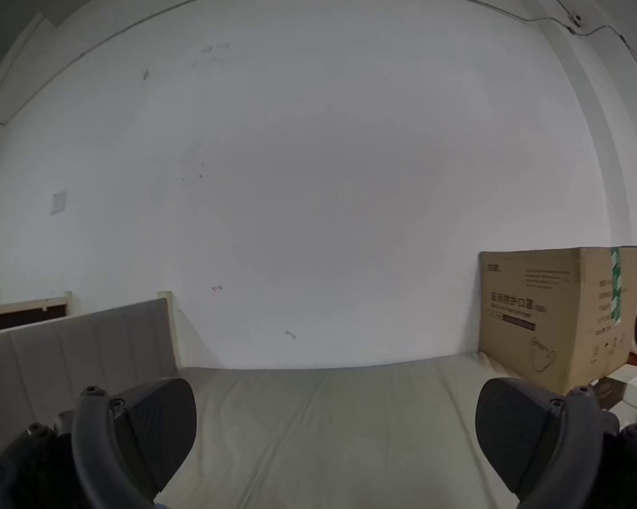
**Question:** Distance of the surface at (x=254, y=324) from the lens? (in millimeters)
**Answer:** 1095 mm

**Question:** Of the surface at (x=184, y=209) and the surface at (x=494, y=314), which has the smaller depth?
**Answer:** the surface at (x=494, y=314)

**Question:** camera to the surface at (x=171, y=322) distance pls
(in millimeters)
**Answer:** 1077 mm

